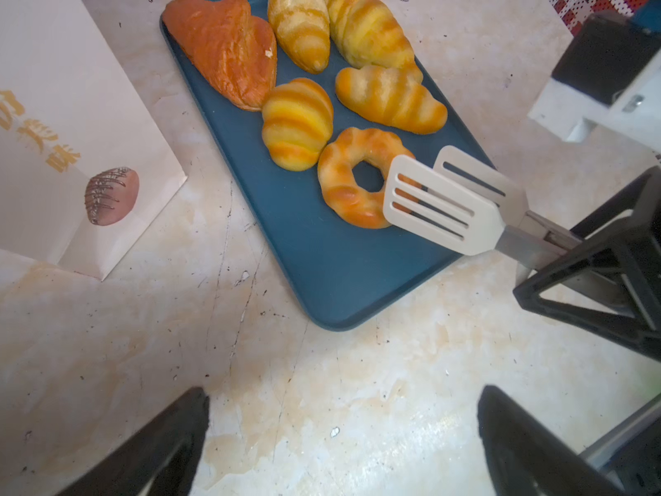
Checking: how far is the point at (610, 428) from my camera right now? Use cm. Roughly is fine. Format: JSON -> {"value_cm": 26}
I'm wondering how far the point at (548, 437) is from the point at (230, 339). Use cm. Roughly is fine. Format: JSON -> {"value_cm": 22}
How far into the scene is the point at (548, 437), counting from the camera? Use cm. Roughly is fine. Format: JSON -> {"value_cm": 7}
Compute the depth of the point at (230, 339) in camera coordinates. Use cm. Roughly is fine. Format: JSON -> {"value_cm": 23}
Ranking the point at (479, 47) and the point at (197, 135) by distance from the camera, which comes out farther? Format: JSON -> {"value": "point at (479, 47)"}
